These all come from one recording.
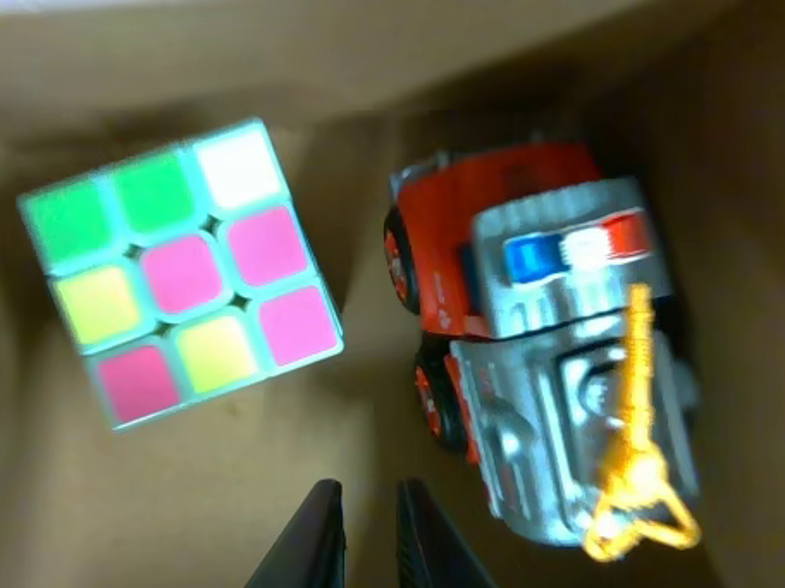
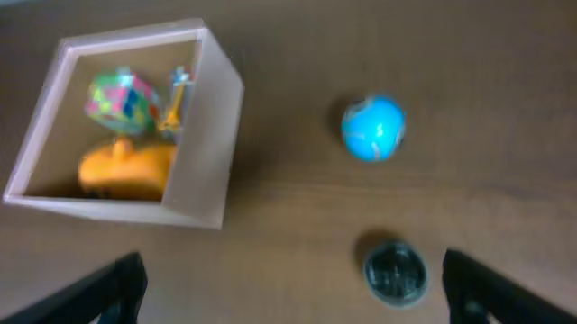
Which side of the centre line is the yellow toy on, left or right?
left
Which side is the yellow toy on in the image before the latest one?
right
